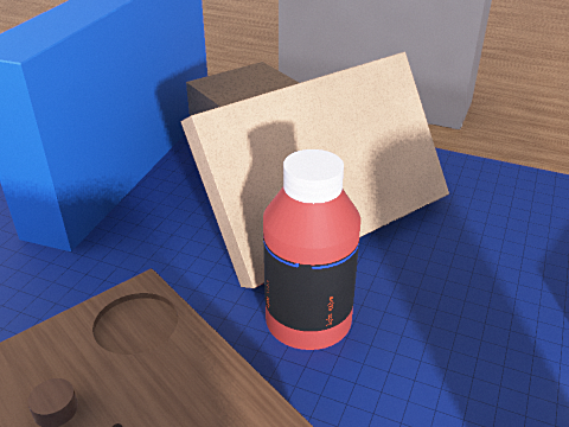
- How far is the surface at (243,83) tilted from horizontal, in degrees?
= 0
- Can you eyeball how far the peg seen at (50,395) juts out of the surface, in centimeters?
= 1.0
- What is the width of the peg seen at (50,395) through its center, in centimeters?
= 1.9
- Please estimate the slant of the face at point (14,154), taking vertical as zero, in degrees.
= 0
